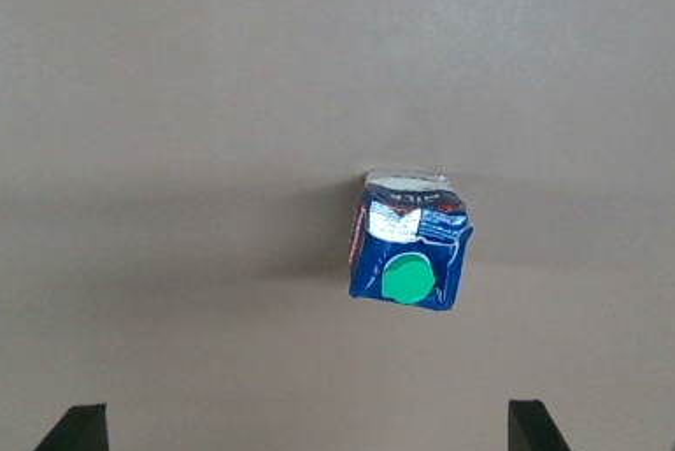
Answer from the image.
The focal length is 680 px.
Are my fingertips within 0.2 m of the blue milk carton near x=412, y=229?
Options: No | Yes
No

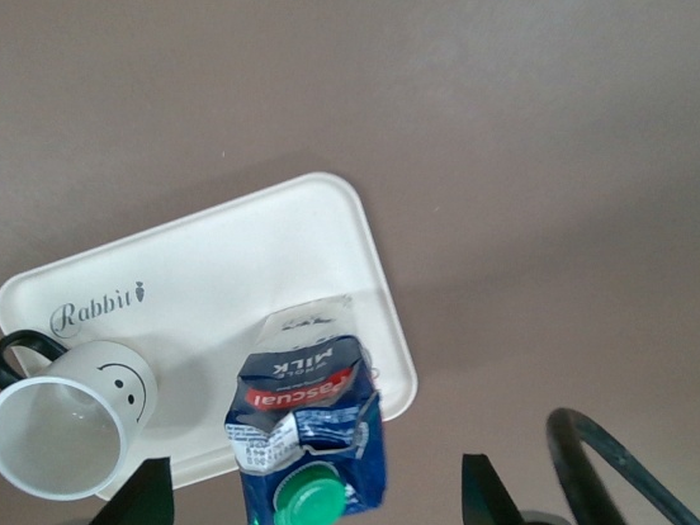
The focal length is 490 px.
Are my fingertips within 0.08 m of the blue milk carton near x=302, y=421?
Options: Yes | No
Yes

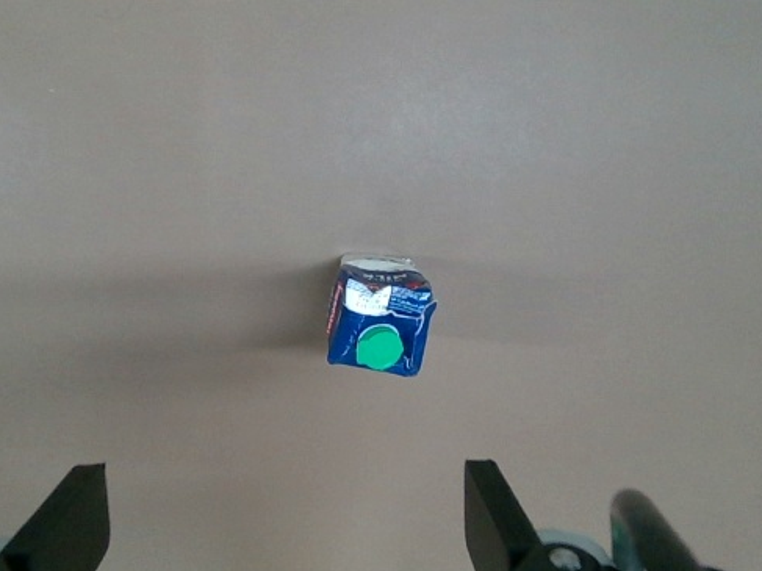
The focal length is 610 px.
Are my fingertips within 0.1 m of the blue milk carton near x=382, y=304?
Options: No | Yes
No

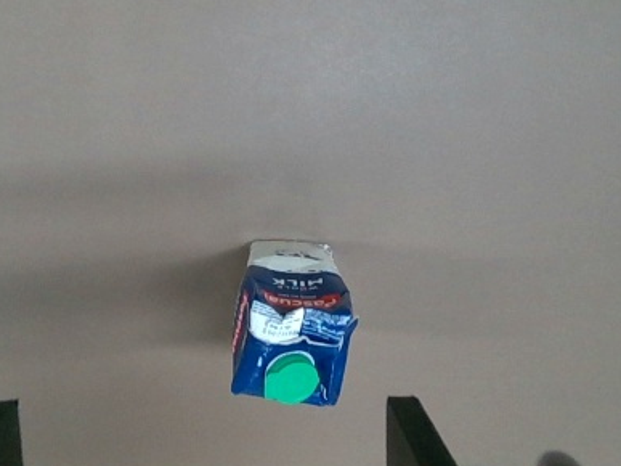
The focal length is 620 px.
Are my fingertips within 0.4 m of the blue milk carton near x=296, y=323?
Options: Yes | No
Yes

